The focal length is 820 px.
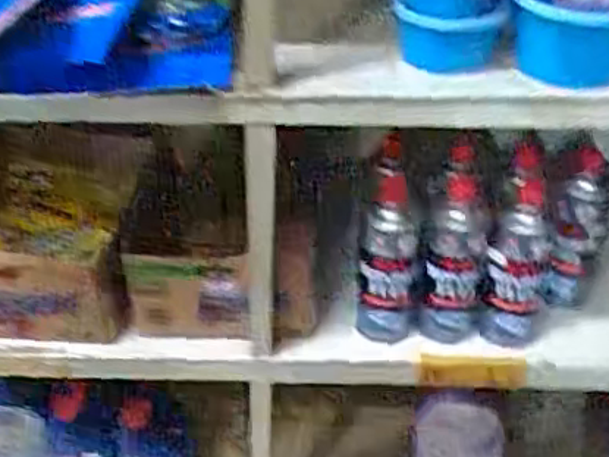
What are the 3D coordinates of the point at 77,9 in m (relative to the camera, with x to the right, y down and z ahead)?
(-0.183, -0.176, 0.677)

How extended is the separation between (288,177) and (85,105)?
0.194 m

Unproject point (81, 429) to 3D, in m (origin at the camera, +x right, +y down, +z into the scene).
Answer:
(-0.284, 0.256, 1.050)

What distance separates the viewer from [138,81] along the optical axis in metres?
0.675

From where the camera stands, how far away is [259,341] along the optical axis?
893 millimetres

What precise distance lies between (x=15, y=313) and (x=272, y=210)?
29.8cm

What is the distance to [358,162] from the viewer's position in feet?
2.535

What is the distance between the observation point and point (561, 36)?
681mm

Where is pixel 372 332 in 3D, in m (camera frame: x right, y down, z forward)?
(0.074, 0.114, 0.895)

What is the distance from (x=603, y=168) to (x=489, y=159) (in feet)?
0.391

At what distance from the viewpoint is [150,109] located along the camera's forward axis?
2.264ft

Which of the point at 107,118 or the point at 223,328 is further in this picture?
the point at 223,328

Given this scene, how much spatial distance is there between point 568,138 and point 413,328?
254 mm

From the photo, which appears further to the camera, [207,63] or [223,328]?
[223,328]

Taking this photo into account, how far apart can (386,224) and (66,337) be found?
1.202ft

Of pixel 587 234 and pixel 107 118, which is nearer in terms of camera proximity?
pixel 107 118

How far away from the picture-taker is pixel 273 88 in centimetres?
68.7

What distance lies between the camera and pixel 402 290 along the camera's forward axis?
861 millimetres

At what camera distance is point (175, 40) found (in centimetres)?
68.8

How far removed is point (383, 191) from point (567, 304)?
10.63 inches

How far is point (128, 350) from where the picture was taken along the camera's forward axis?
902 mm
